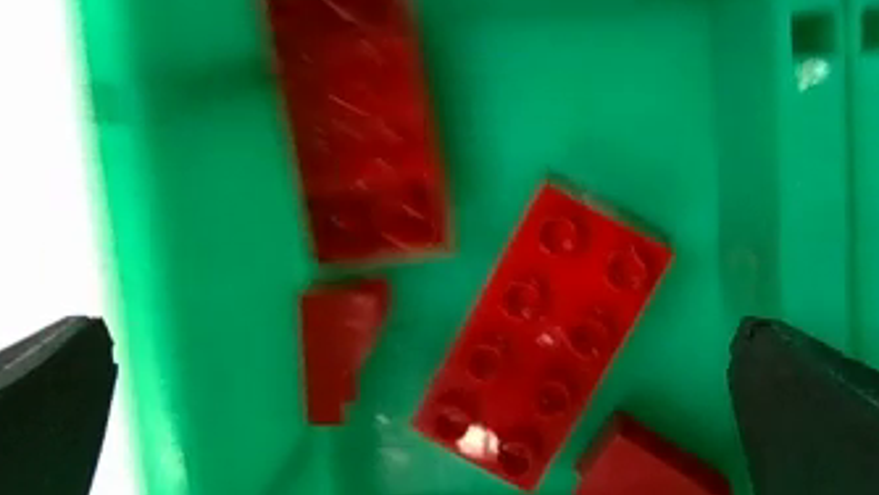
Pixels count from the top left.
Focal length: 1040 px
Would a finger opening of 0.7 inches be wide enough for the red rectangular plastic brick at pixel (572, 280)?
No.
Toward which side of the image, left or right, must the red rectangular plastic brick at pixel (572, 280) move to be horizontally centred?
Left.
